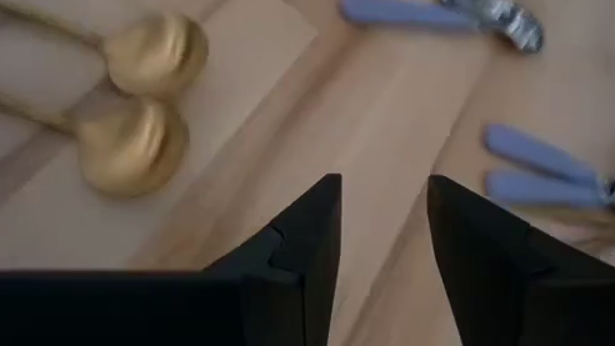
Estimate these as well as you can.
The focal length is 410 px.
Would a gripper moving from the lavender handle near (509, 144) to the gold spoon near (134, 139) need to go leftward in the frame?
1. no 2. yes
2.
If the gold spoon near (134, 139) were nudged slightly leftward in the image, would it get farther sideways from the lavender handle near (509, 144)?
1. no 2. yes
2.
